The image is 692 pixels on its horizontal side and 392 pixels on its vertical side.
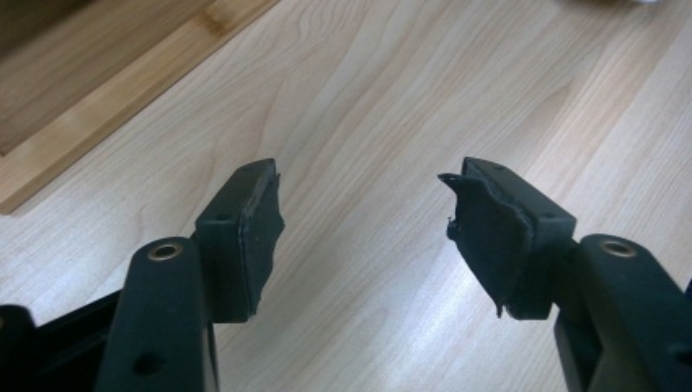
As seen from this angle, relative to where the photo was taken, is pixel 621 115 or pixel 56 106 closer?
pixel 56 106

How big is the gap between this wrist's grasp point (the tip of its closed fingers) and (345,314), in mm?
99

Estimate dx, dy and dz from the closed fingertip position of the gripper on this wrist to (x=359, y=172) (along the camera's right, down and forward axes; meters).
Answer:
(0.003, -0.009, 0.098)

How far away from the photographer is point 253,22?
22.9 cm

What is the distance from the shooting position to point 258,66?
22.1 cm

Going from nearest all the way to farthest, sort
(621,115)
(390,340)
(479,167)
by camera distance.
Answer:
(479,167) < (390,340) < (621,115)

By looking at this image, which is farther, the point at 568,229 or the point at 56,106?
the point at 56,106

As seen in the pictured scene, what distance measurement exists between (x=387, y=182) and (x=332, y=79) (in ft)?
0.25

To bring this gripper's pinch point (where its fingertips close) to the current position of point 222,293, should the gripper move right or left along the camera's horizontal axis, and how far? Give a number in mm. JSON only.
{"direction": "left", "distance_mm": 33}

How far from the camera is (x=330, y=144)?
0.21 m

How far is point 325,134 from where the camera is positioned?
211 mm

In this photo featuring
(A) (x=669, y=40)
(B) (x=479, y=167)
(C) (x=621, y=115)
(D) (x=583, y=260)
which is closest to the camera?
(D) (x=583, y=260)

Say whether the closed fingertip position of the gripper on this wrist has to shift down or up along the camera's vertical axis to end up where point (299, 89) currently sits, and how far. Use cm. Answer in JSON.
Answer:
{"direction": "up", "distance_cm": 6.1}

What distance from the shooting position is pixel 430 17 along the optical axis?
0.24 metres

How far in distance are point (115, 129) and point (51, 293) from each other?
0.296 ft

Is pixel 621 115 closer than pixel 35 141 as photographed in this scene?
No

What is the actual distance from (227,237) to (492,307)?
0.16 metres

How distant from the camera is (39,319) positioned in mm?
169

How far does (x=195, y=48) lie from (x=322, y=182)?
0.11 metres

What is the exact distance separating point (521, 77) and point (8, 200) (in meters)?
0.30

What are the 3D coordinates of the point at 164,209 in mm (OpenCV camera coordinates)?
(-98, 7, 189)

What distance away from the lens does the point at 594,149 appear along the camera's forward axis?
0.23 m

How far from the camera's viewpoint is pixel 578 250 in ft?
0.24

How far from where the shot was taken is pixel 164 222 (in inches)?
7.38

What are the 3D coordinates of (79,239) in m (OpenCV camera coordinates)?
(-0.138, 0.022, 0.181)

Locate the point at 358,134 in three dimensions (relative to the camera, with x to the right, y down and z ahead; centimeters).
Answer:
(0.7, -3.7, 21.3)

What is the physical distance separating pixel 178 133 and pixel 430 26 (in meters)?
0.18
